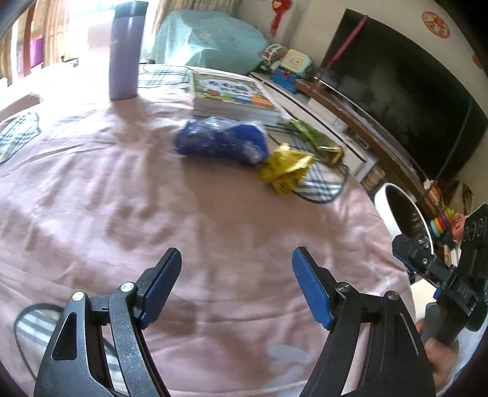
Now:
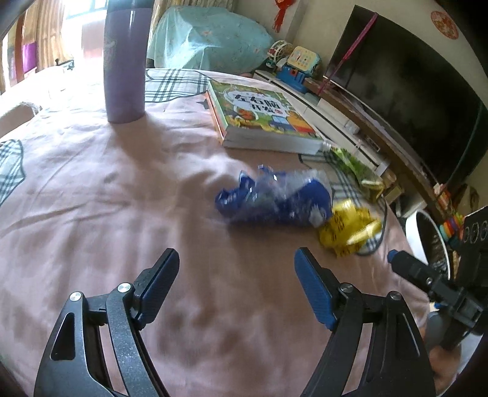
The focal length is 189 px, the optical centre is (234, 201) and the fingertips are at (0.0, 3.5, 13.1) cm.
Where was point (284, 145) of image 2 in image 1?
[243, 115]
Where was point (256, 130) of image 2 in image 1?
[216, 102]
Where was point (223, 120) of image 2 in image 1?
[193, 96]
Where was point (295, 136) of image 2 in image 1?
[251, 107]
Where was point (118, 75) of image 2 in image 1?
[118, 65]
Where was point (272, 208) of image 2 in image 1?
[207, 137]
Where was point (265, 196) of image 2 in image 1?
[203, 128]
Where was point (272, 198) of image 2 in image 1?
[208, 130]
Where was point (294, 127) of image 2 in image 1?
[254, 103]
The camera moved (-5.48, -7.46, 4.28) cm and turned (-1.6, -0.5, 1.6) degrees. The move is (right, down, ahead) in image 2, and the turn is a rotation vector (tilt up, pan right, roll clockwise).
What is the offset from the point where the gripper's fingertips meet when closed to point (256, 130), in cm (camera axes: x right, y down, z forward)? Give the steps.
In image 1: (216, 102)
Lens distortion: too large to triangulate
Estimated depth ≈ 21.6 cm
Right of the camera ≈ 2.6 cm
Down from the camera ≈ -8.5 cm
From the fingertips = (right, down, depth) − fingertips = (2.6, -8.5, 21.6) − (0.0, 3.5, 13.1) = (2.6, -12.0, 8.5) cm
Is that point where the fingertips would close? no
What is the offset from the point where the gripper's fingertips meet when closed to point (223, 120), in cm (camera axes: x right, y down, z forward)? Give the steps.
In image 1: (193, 96)
Lens distortion: too large to triangulate
Estimated depth ≈ 21.7 cm
Right of the camera ≈ -1.3 cm
Down from the camera ≈ -9.8 cm
From the fingertips = (right, down, depth) − fingertips = (-1.3, -9.8, 21.7) − (0.0, 3.5, 13.1) = (-1.3, -13.3, 8.6) cm
Is that point where the fingertips would close? no
